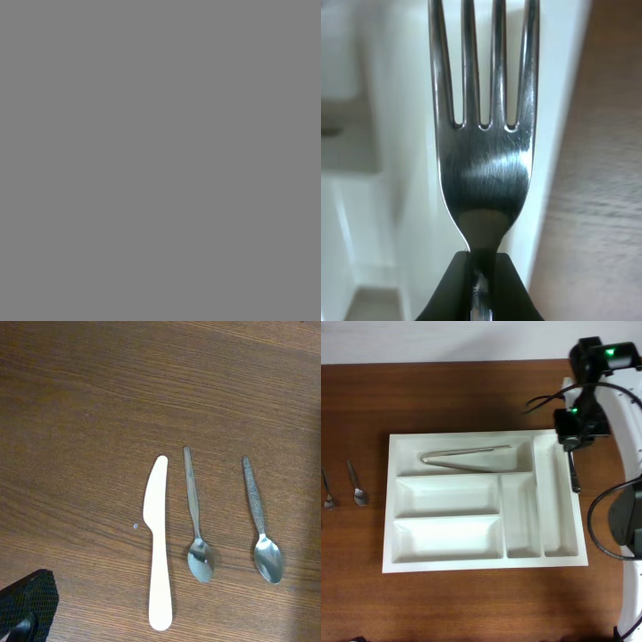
the white plastic knife at column 158, row 543 less than 120 millimetres from the end effector fingertips
No
